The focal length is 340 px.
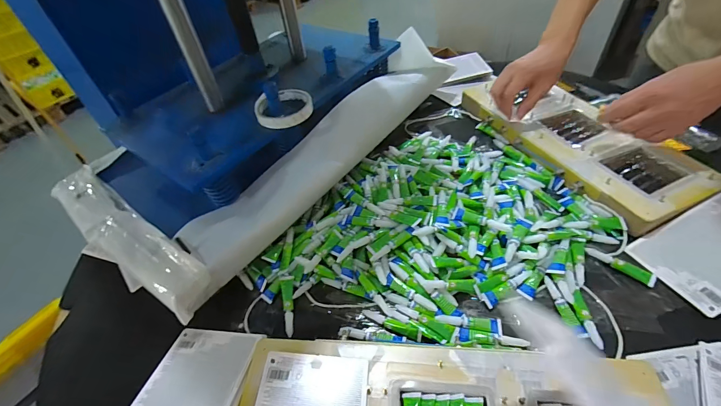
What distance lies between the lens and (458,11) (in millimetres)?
2177

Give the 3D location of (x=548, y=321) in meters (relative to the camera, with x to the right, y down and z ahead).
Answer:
(0.231, 0.146, 0.425)

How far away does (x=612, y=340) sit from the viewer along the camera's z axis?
0.409 metres

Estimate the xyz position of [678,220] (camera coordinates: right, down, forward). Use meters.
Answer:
(0.444, 0.025, 0.493)

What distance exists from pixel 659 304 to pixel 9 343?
1135mm

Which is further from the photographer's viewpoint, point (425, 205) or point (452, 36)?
point (452, 36)

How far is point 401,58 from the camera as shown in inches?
27.55

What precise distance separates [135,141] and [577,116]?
78.9cm

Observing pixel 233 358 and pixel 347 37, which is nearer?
pixel 233 358

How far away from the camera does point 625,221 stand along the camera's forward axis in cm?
50.2

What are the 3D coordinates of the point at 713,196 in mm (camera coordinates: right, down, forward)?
(502, -8, 504)

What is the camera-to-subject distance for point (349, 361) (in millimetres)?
381

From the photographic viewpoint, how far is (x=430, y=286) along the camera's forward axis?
1.486 ft

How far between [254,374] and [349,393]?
11.0cm

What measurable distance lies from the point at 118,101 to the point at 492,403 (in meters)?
0.697

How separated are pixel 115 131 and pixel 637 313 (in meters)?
0.812

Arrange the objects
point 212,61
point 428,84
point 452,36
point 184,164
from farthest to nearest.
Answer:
point 452,36 → point 428,84 → point 212,61 → point 184,164

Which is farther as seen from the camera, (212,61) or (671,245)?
(212,61)

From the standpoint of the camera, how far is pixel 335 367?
37.5cm

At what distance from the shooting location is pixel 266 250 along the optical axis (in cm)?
51.1

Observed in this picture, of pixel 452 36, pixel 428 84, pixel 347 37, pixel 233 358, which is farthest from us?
pixel 452 36

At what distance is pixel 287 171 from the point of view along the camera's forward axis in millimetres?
537

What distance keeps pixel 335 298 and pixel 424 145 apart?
0.340 metres
